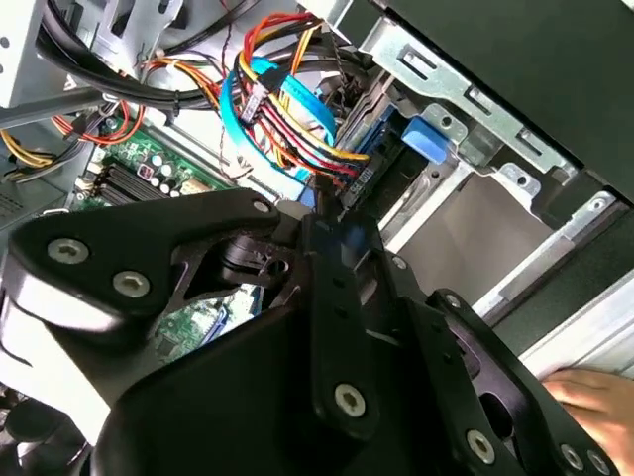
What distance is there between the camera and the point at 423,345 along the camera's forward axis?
0.283 ft

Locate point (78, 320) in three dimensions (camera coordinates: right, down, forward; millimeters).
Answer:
(-39, 14, 64)

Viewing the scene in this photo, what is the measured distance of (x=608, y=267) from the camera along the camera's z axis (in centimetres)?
13.6

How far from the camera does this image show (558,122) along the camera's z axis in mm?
119

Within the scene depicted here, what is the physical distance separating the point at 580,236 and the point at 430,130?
6.5 cm

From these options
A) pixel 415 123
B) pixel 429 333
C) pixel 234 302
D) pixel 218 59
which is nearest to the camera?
pixel 429 333

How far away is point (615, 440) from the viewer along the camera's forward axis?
0.33 meters

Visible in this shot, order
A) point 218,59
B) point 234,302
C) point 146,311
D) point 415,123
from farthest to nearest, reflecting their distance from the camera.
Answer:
point 234,302 → point 218,59 → point 415,123 → point 146,311

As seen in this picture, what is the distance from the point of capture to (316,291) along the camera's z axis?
8.8cm

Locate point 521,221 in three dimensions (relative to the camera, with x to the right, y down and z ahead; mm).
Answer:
(97, -7, 183)

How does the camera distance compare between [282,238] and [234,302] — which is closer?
[282,238]

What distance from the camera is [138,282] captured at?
0.07m

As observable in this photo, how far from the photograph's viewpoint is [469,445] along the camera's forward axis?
65mm

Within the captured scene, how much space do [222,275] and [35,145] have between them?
304mm

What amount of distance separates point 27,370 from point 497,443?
0.09m

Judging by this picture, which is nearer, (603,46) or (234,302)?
(603,46)

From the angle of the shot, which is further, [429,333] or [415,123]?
[415,123]

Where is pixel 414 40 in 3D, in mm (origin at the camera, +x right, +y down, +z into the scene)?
(29, -58, 116)

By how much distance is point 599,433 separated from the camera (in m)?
0.33

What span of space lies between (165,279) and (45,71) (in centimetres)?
19.9

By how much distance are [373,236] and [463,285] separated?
0.10 m

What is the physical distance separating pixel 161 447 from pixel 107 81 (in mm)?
214

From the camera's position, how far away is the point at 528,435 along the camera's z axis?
0.281 ft
